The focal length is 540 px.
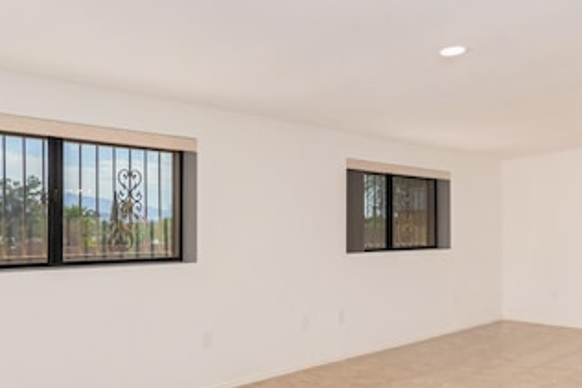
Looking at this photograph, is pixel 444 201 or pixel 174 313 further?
pixel 444 201

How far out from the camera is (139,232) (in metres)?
4.04

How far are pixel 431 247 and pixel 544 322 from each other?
1.94 m

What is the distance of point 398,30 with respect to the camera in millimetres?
2697

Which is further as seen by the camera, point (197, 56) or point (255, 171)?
point (255, 171)

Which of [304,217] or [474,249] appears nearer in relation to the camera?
[304,217]

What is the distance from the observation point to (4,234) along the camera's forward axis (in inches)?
135

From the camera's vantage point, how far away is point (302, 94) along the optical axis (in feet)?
12.9

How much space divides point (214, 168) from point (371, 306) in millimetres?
2336

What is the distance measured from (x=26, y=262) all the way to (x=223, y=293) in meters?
1.46

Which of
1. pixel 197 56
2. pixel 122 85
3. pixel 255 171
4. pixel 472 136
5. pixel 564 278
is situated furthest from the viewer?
pixel 564 278

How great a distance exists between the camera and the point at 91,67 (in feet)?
10.8

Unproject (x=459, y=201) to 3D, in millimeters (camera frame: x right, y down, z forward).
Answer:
(2156, 109, 6773)

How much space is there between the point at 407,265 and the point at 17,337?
403cm

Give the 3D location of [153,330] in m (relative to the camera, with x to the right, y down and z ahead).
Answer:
(-1.00, 1.00, 3.88)

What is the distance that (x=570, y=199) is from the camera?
6712 mm

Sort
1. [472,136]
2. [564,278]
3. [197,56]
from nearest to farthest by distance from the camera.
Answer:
[197,56], [472,136], [564,278]

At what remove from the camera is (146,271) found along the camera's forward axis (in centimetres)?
389

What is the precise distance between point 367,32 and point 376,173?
321 cm

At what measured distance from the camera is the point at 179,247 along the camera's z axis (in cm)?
424

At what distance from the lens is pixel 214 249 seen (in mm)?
4268

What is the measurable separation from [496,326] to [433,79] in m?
4.42

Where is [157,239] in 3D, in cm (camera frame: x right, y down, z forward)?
(-103, 37, 414)
